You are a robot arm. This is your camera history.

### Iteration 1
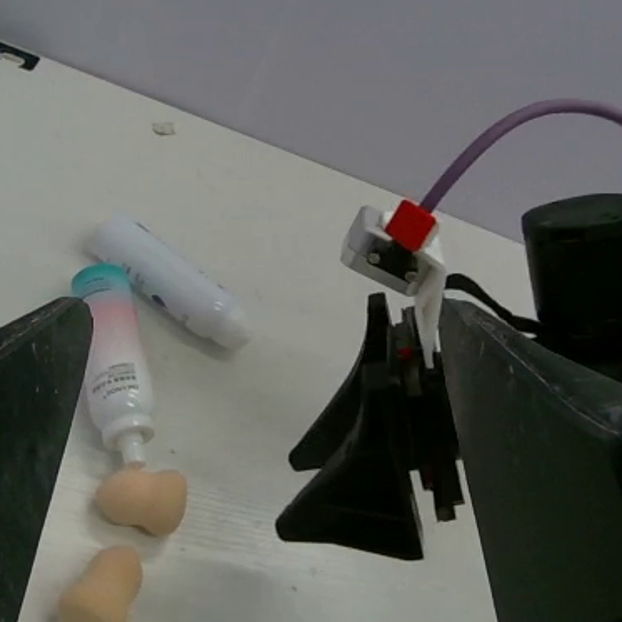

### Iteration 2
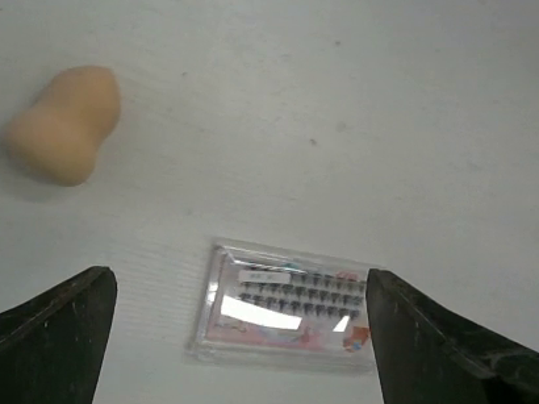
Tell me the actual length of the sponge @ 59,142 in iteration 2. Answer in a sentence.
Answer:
It measures roughly 2.1 in.
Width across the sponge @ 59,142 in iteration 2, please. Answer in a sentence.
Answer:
I'd say 1.3 in.
